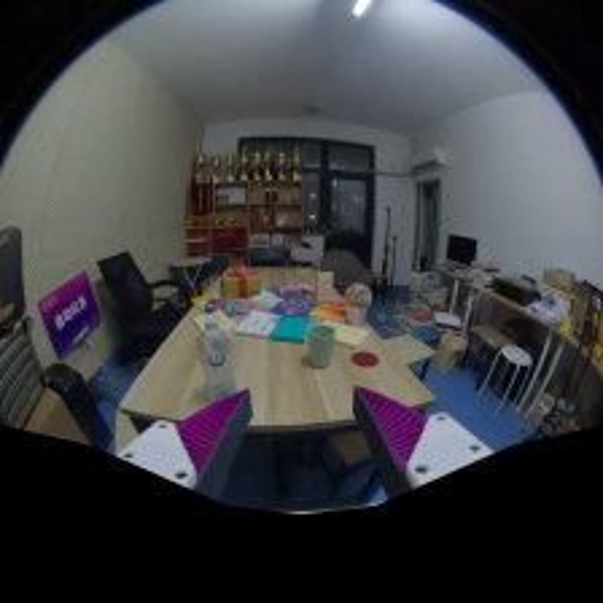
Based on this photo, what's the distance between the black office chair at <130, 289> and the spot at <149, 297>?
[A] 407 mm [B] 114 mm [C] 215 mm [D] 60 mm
[C] 215 mm
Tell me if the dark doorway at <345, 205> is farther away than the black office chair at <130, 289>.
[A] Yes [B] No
[A] Yes
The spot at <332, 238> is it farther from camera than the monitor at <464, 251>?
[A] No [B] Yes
[B] Yes
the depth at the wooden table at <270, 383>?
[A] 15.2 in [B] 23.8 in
[B] 23.8 in
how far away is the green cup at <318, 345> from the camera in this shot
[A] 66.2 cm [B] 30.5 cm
[A] 66.2 cm
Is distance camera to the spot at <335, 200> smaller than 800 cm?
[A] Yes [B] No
[A] Yes
